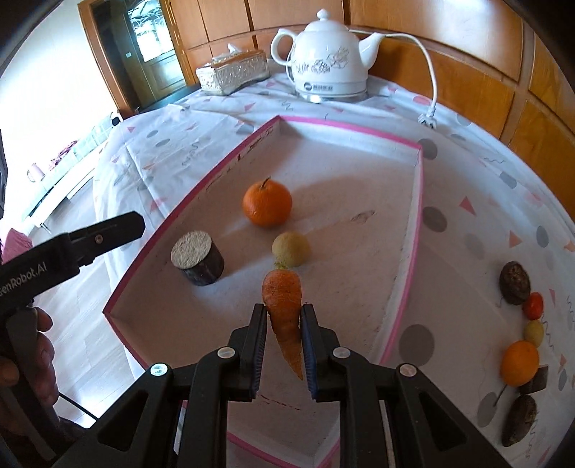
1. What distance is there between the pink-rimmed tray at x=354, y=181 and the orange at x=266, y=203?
~10.0 cm
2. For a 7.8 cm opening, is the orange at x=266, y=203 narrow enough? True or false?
true
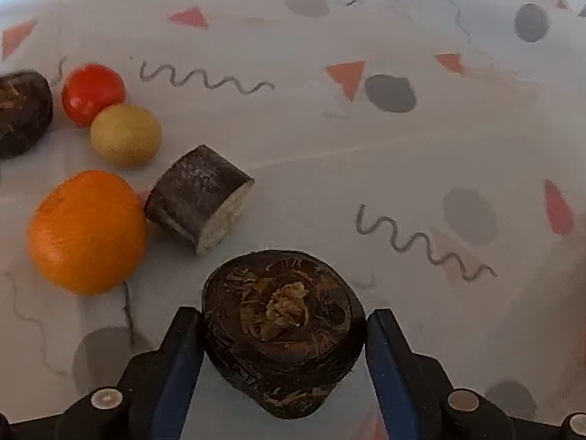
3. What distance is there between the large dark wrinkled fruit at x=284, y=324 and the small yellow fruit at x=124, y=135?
~9.5 cm
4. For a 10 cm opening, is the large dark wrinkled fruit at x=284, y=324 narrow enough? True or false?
true
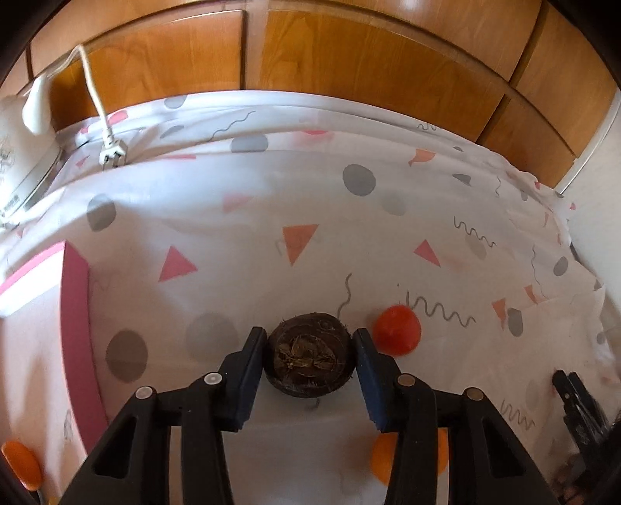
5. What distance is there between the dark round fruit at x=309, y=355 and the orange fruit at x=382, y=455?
~6.4 cm
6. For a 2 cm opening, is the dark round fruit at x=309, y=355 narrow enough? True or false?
false
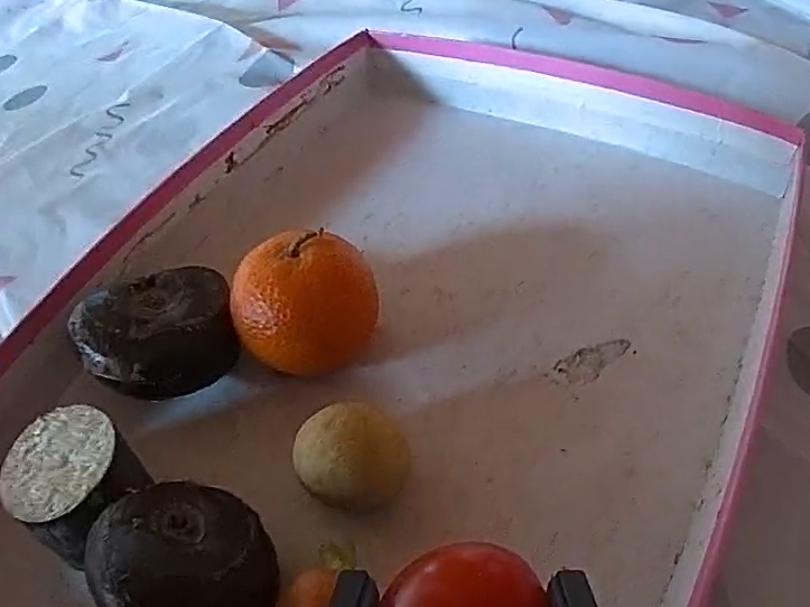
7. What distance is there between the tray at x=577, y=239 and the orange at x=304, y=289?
~9.6 cm
